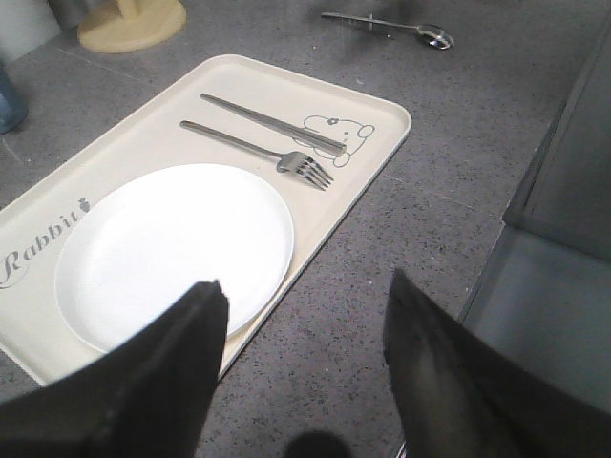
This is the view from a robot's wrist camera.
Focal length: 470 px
The spot at pixel x=460, y=244 is at a depth of 36.9 centimetres.
Depth-wise, of the spot at pixel x=40, y=150 and the spot at pixel x=60, y=52, the nearer is the spot at pixel x=40, y=150.
Seen from the camera, of the spot at pixel x=423, y=331 and the spot at pixel x=327, y=290 the further one is the spot at pixel x=327, y=290.
Relative to the camera, the spot at pixel x=284, y=384 sits at a depth of 30.8 centimetres.
The segment joining the spot at pixel x=460, y=244 and the spot at pixel x=284, y=384 has a length of 17.2 centimetres.
